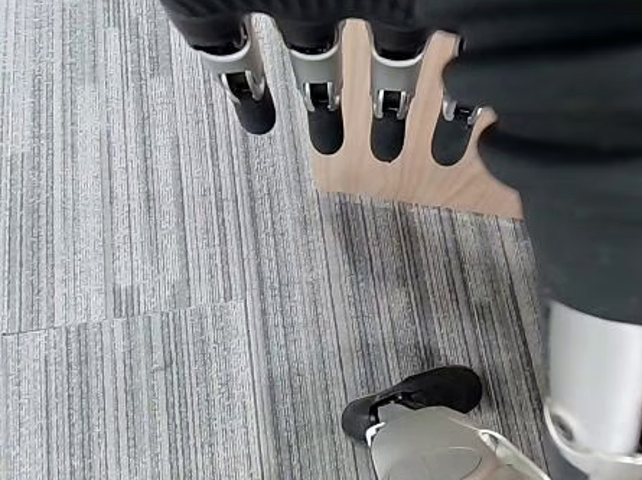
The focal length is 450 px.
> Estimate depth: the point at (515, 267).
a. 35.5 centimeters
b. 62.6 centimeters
b
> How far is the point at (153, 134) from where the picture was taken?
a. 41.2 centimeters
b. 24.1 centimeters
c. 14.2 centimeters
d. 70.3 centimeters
d
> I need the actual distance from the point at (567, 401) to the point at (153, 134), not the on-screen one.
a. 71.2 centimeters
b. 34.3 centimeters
a
